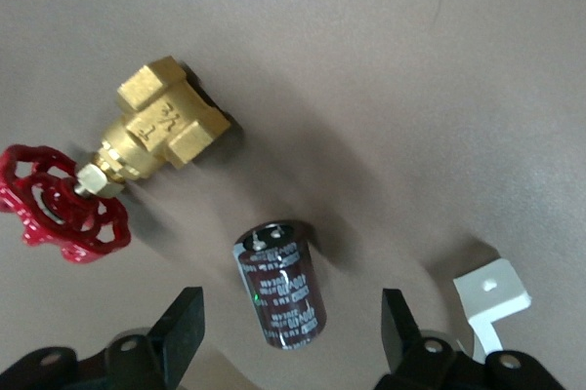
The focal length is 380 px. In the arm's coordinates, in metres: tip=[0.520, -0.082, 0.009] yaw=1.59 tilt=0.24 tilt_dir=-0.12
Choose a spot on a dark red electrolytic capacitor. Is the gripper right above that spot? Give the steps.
Dark red electrolytic capacitor: pixel (281, 287)
Spot straight below the gripper: (291, 315)
Error right in the picture ≈ -0.003 m
Error up in the picture ≈ 0.022 m
Picture right, in the arm's axes = (cos(yaw), sin(yaw)) = (cos(1.59), sin(1.59)) = (-0.019, 1.000)
Picture up, in the arm's axes = (-sin(yaw), cos(yaw)) = (-1.000, -0.019)
Move = error right · picture right + error up · picture up = -0.003 · (-0.019, 1.000) + 0.022 · (-1.000, -0.019) = (-0.022, -0.003) m
Goal = tip + move = (0.520, -0.082) + (-0.022, -0.003) = (0.498, -0.085) m
Length of the move = √((-0.022)² + (-0.003)²) = 0.022 m
Lined up (within 0.02 m)? 0.022 ≥ 0.02, so no
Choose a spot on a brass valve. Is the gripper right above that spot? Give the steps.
Brass valve: pixel (167, 125)
Spot straight below the gripper: (291, 315)
Error right in the picture ≈ -0.040 m
Error up in the picture ≈ 0.086 m
Picture right, in the arm's axes = (cos(yaw), sin(yaw)) = (cos(1.59), sin(1.59)) = (-0.019, 1.000)
Picture up, in the arm's axes = (-sin(yaw), cos(yaw)) = (-1.000, -0.019)
Move = error right · picture right + error up · picture up = -0.040 · (-0.019, 1.000) + 0.086 · (-1.000, -0.019) = (-0.085, -0.042) m
Goal = tip + move = (0.520, -0.082) + (-0.085, -0.042) = (0.435, -0.124) m
Length of the move = √((-0.085)² + (-0.042)²) = 0.095 m
Lined up (within 0.02 m)? 0.095 ≥ 0.02, so no
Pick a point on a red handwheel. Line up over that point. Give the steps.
Red handwheel: pixel (59, 213)
Spot straight below the gripper: (291, 315)
Error right in the picture ≈ -0.078 m
Error up in the picture ≈ 0.058 m
Picture right, in the arm's axes = (cos(yaw), sin(yaw)) = (cos(1.59), sin(1.59)) = (-0.019, 1.000)
Picture up, in the arm's axes = (-sin(yaw), cos(yaw)) = (-1.000, -0.019)
Move = error right · picture right + error up · picture up = -0.078 · (-0.019, 1.000) + 0.058 · (-1.000, -0.019) = (-0.057, -0.079) m
Goal = tip + move = (0.520, -0.082) + (-0.057, -0.079) = (0.463, -0.161) m
Length of the move = √((-0.057)² + (-0.079)²) = 0.097 m
Lined up already (within 0.02 m)? 0.097 ≥ 0.02, so no
